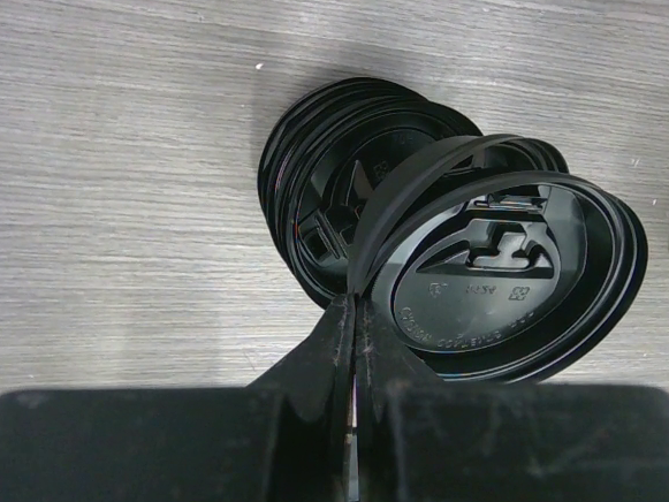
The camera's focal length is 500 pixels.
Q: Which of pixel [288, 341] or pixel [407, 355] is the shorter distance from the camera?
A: Pixel [407, 355].
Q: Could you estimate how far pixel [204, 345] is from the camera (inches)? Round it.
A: 11 inches.
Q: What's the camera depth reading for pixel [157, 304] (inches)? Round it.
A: 10 inches.
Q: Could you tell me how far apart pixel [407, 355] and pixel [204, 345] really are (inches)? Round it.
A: 8 inches.
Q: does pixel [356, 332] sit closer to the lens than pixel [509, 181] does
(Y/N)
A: Y.
